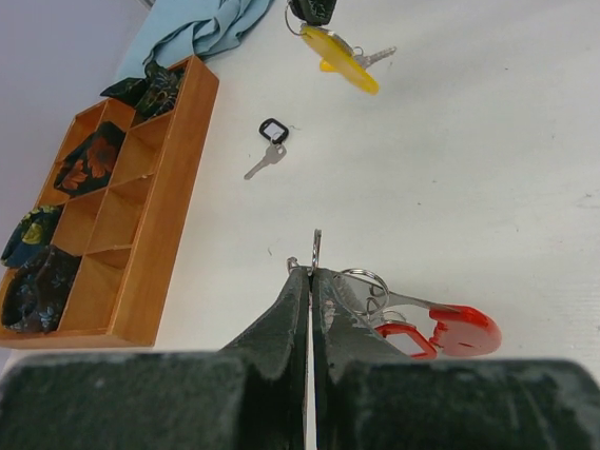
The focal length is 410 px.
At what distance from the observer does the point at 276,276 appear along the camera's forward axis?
0.348 metres

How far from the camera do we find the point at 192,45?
552 mm

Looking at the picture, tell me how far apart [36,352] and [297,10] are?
515mm

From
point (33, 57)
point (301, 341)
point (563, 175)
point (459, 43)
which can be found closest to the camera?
point (301, 341)

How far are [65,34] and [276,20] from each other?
36.2 cm

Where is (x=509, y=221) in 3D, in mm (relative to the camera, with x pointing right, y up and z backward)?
(137, 2, -261)

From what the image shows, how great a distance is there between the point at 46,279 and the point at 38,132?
1.004 ft

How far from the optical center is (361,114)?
0.376 metres

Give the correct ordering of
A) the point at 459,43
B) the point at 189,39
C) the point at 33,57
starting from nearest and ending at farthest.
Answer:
the point at 459,43
the point at 189,39
the point at 33,57

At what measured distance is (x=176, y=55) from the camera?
1.845 feet

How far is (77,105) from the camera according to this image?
2.165ft

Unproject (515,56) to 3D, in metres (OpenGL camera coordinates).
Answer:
(0.169, 0.132, -0.313)

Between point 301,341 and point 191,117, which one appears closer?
point 301,341

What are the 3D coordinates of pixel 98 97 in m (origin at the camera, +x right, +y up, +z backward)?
(-0.336, 0.213, -0.695)

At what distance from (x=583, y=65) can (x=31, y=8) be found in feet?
2.343

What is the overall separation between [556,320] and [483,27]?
0.829ft

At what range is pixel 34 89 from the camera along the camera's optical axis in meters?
0.608

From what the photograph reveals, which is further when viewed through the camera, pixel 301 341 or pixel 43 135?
pixel 43 135

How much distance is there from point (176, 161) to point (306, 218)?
181 millimetres

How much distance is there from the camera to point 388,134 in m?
0.348

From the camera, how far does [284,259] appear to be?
0.352m

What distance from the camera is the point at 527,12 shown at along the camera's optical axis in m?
0.324

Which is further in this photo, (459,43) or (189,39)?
(189,39)
